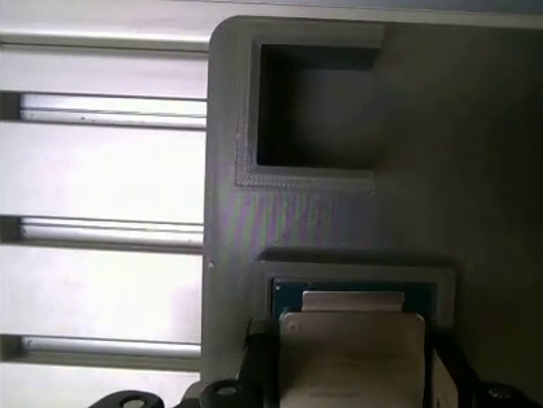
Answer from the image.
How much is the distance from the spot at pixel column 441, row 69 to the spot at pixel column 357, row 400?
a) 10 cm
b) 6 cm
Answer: a
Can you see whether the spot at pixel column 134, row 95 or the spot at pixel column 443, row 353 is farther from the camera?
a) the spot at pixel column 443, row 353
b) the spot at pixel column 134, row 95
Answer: b
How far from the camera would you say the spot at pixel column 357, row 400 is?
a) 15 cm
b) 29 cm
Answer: a
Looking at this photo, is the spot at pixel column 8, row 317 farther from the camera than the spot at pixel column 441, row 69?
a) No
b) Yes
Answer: b
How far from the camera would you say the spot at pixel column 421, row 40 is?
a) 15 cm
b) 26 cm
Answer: a
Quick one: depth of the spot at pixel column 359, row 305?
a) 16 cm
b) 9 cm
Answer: a
